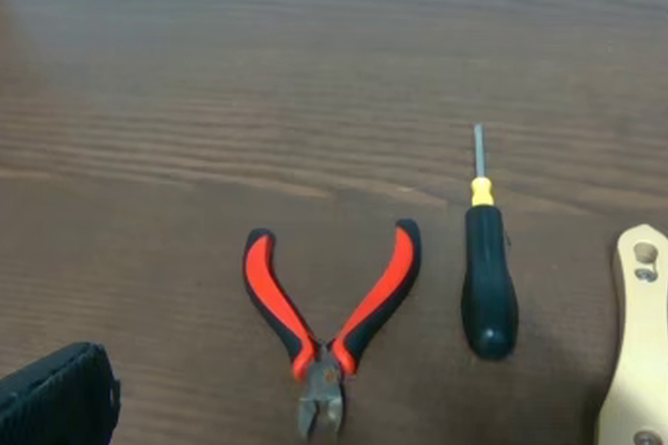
Q1. How far should you strafe to line up with the red-and-black tool handle at (390, 289)?
A1. Left 0.6 in.

Q2. Depth to the pliers, please.
A2. 10.1 in.

Q3. what depth is the screwdriver at
A3. 10.5 in.

